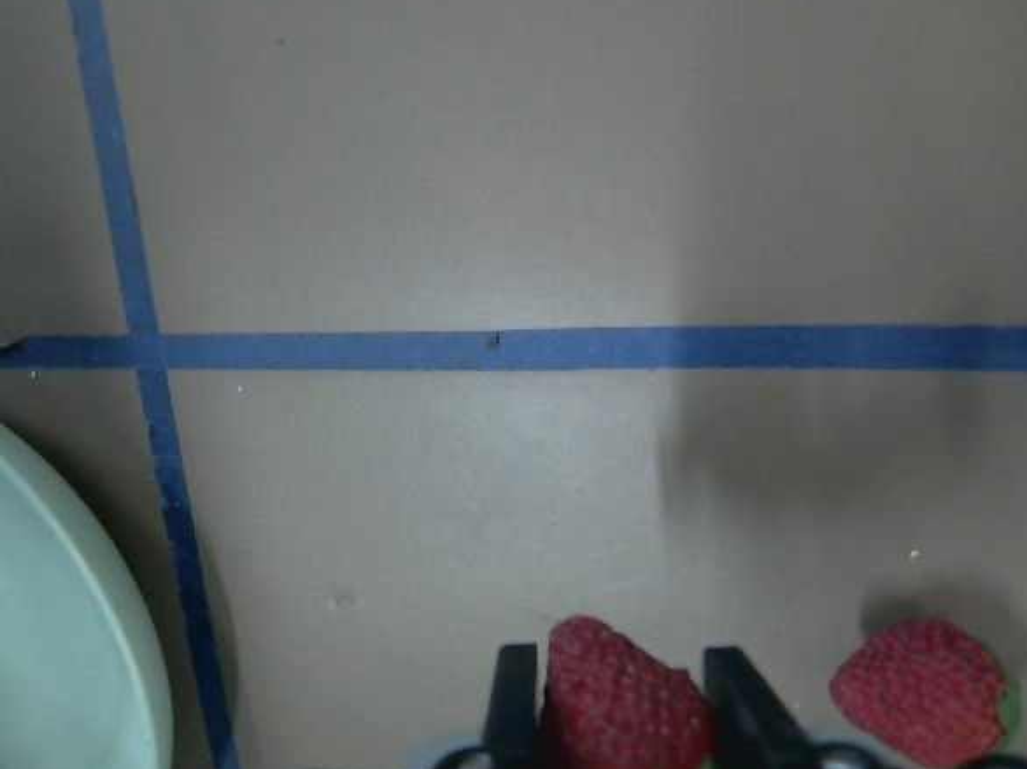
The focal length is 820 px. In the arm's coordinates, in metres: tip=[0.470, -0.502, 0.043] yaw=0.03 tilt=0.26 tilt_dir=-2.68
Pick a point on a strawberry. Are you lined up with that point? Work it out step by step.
Strawberry: at (924, 687)
Where the gripper would land: (656, 594)
Offset right in the image ≈ 0.059 m
Offset up in the image ≈ -0.005 m
Image right, in the arm's axes = (cos(yaw), sin(yaw)) = (cos(0.03), sin(0.03)) = (1.000, 0.030)
Image up, in the arm's axes = (-sin(yaw), cos(yaw)) = (-0.030, 1.000)
Move = offset right × image right + offset up × image up = 0.059 × (1.000, 0.030) + (-0.005) × (-0.030, 1.000) = (0.059, -0.003) m
Goal = tip + move = (0.470, -0.502) + (0.059, -0.003) = (0.529, -0.505) m
Length of the move = √(0.059² + (-0.003)²) = 0.059 m
Lined up (within 0.02 m)? 0.059 ≥ 0.02, so no
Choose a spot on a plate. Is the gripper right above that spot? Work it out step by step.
Plate: at (83, 675)
Where the gripper would land: (656, 594)
Offset right in the image ≈ -0.175 m
Offset up in the image ≈ -0.042 m
Image right, in the arm's axes = (cos(yaw), sin(yaw)) = (cos(0.03), sin(0.03)) = (1.000, 0.030)
Image up, in the arm's axes = (-sin(yaw), cos(yaw)) = (-0.030, 1.000)
Move = offset right × image right + offset up × image up = -0.175 × (1.000, 0.030) + (-0.042) × (-0.030, 1.000) = (-0.174, -0.047) m
Goal = tip + move = (0.470, -0.502) + (-0.174, -0.047) = (0.296, -0.549) m
Length of the move = √((-0.174)² + (-0.047)²) = 0.180 m
Lined up (within 0.02 m)? 0.180 ≥ 0.02, so no
